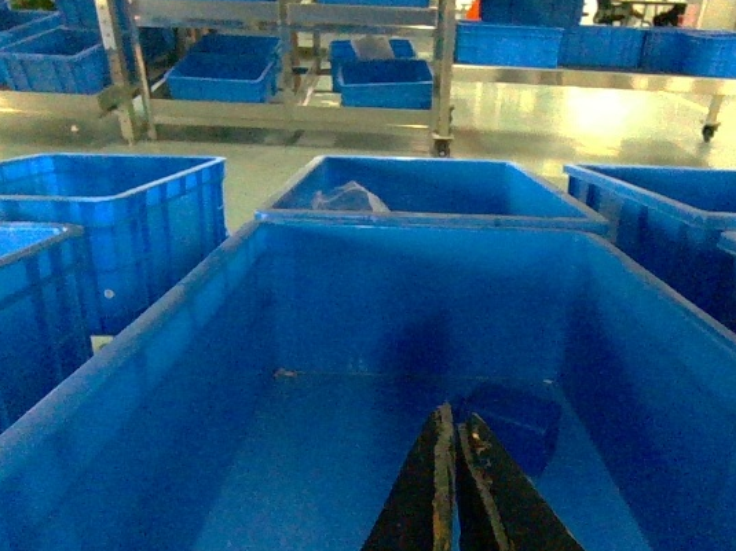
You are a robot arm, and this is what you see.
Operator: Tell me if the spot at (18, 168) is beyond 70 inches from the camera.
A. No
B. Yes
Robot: A
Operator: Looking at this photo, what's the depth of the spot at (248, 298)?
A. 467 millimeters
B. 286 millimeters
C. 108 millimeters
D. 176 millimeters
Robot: A
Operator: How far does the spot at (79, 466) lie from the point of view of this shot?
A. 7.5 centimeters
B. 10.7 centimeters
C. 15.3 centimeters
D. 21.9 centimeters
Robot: D
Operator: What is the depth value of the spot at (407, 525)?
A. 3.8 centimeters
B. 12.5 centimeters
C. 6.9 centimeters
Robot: C
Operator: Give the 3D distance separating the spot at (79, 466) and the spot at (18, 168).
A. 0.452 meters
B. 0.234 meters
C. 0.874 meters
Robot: C
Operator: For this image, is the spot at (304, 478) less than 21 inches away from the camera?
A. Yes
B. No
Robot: A
